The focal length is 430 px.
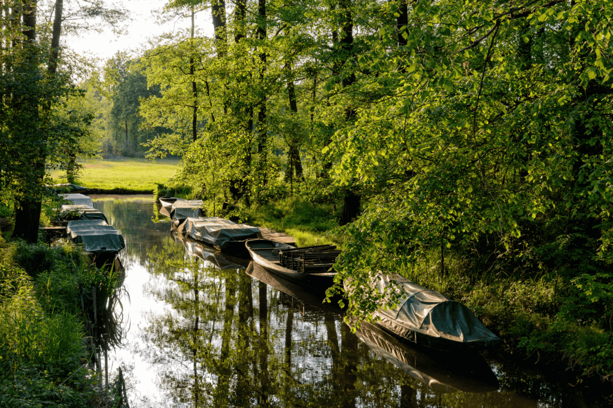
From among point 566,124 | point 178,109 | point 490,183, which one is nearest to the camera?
point 566,124

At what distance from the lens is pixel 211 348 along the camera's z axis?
1016 cm

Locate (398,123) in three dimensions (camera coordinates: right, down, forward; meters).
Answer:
(1.52, -1.33, 7.19)

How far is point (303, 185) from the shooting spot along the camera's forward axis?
18.6 meters

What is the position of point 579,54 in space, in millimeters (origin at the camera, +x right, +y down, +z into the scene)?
(4031, -2212, 6410)

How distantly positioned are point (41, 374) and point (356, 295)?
189 inches

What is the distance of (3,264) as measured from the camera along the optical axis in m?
10.3

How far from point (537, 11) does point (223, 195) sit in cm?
2057

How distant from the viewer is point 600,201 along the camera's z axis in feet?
21.1

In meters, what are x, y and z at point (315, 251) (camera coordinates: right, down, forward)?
(0.31, 1.69, 15.41)

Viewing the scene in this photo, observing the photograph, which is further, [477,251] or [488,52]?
[477,251]

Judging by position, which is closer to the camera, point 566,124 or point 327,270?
point 566,124

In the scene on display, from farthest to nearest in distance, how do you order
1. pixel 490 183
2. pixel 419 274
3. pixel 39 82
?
pixel 419 274
pixel 39 82
pixel 490 183

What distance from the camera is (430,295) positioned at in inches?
399

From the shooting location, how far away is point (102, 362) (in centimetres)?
951

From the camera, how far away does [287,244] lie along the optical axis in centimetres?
1853

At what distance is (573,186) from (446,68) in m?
6.32

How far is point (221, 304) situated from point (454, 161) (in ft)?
29.0

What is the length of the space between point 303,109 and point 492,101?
57.1 ft

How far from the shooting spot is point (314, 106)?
61.1 ft

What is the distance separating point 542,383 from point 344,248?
548 centimetres

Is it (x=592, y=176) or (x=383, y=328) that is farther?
(x=383, y=328)

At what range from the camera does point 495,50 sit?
626 centimetres
